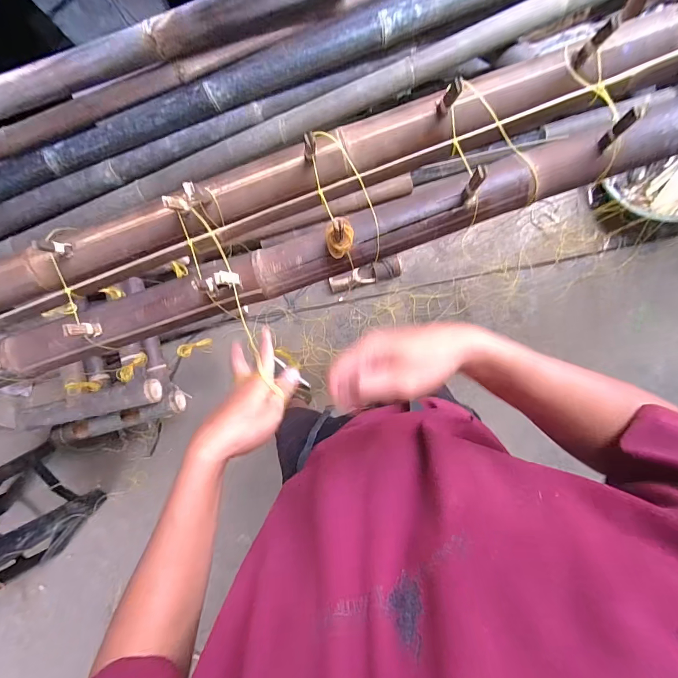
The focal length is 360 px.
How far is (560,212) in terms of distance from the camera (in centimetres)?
135.0

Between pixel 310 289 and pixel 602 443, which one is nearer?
pixel 602 443

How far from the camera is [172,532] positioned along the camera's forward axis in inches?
13.08

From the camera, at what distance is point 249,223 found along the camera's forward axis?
49.5 cm

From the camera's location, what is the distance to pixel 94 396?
131.3cm

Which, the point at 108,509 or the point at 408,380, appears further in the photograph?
the point at 108,509

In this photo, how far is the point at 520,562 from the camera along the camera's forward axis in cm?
21.0

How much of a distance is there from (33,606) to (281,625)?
7.133ft

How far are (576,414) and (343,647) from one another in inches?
10.49

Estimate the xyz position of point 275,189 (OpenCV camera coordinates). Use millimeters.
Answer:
(-90, -211, 508)

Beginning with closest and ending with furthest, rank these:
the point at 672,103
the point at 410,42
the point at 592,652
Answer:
the point at 592,652, the point at 672,103, the point at 410,42

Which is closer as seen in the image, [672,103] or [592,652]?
[592,652]

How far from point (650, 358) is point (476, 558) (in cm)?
154.5

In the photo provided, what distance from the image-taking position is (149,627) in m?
0.309

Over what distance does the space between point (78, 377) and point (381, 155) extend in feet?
4.483

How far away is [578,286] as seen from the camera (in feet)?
4.568

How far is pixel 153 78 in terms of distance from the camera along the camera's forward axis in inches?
41.95

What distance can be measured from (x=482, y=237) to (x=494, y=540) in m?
1.318

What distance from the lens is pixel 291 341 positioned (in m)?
1.511

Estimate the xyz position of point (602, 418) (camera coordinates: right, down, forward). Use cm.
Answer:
(23.5, 7.1, 32.1)

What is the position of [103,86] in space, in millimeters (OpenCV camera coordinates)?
(-698, -748, 1066)

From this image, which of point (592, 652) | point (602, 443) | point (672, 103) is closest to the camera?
point (592, 652)

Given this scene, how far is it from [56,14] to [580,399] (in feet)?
6.160
